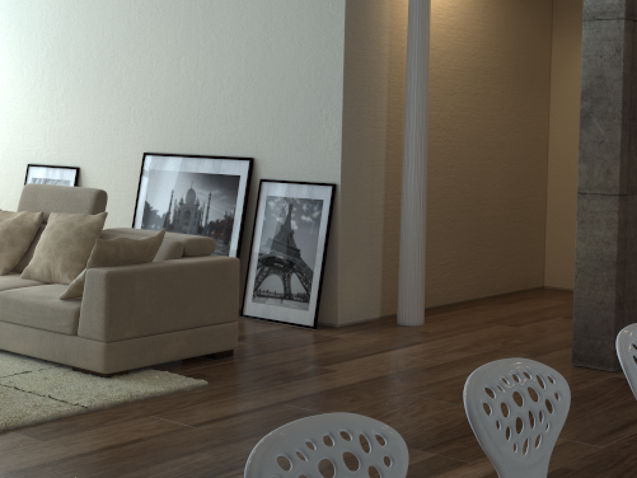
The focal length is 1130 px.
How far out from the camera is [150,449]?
480 centimetres

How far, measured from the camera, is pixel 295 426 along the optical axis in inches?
79.3

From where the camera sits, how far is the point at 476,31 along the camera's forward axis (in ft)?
29.1

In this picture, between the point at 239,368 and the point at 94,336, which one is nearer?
the point at 94,336

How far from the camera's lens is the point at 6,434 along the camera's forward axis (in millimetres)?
4987

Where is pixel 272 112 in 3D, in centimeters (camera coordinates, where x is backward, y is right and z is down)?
(-808, -33, -91)

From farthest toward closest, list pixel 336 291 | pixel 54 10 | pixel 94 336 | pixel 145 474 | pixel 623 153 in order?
pixel 54 10, pixel 336 291, pixel 623 153, pixel 94 336, pixel 145 474

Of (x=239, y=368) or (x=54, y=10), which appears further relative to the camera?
(x=54, y=10)

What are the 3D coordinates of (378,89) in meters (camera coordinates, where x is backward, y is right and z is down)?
(-7.96, 0.43, -1.06)

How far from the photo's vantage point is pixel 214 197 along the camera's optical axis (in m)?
8.40

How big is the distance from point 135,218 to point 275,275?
5.07 ft

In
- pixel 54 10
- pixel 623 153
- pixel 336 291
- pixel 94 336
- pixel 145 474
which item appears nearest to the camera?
pixel 145 474

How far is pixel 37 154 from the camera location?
9.87 meters

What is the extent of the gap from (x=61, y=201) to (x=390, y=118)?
240 centimetres

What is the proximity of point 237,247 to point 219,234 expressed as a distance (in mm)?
217

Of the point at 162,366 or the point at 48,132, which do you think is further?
the point at 48,132

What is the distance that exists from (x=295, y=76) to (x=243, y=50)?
1.81ft

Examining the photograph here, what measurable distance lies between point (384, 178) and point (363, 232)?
0.44 metres

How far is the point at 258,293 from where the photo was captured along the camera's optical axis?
8.05 metres

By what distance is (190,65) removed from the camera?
8.60 m

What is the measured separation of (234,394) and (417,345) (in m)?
1.78

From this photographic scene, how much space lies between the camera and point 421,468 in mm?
4605

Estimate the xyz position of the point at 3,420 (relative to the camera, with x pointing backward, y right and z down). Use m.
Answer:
(-5.14, -1.41, 0.80)
